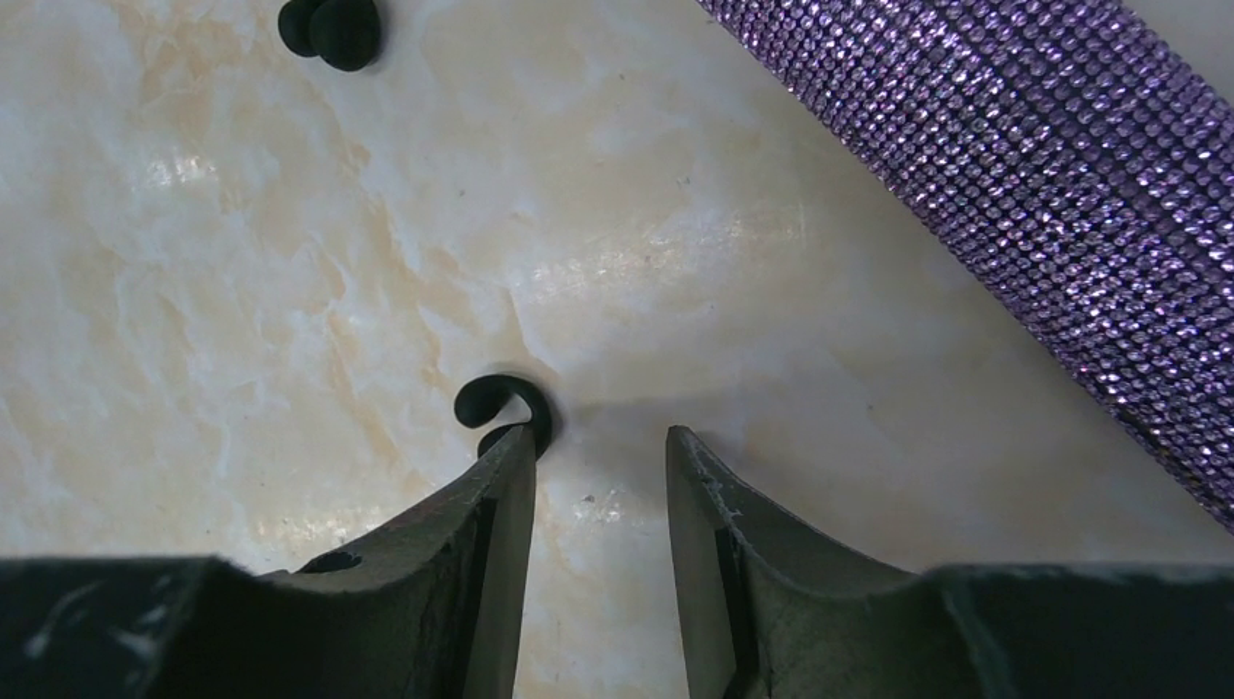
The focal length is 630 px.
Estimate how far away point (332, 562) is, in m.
0.07
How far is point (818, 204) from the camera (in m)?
0.13
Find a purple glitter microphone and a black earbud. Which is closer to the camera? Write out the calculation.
Purple glitter microphone: at (1026, 115), depth: about 8.7 cm
Black earbud: at (332, 35), depth: about 15.4 cm
Depths: 8.7 < 15.4
Closer to the camera: purple glitter microphone
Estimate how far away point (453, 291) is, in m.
0.17
